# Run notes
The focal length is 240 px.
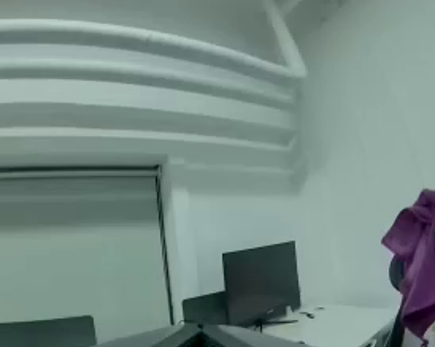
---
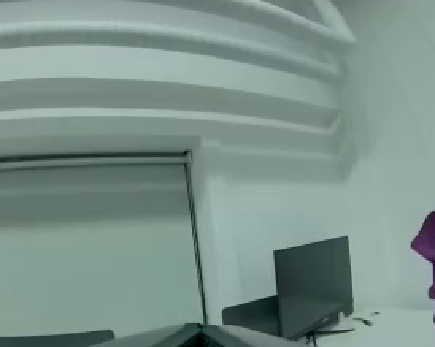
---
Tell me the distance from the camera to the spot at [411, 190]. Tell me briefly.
Somewhere near 3.8 feet.

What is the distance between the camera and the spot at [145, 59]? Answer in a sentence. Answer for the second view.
I'd say 3.5 feet.

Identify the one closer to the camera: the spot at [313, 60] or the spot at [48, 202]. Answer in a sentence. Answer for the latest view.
The spot at [48, 202] is nearer.

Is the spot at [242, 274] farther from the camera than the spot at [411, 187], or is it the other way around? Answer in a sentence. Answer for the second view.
The spot at [411, 187], it's more distant.

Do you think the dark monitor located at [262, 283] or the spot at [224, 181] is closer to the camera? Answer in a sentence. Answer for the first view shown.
The nearer one is the dark monitor located at [262, 283].

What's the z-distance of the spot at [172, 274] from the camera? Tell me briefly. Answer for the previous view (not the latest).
Estimated at 4.1 feet.

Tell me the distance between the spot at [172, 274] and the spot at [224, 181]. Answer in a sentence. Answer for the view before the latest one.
It's about 2.1 feet.

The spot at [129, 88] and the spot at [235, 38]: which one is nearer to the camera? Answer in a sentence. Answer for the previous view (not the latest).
I'd say the spot at [129, 88].

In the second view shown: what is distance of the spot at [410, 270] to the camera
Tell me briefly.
Maybe 3.6 feet.

